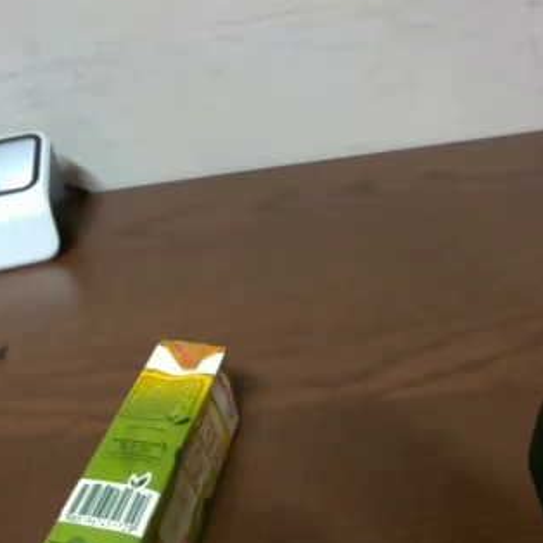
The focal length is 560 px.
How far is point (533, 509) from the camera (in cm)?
24.9
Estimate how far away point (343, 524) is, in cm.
25.7
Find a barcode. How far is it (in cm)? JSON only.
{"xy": [108, 505], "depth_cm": 21.8}
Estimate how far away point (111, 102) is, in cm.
58.1
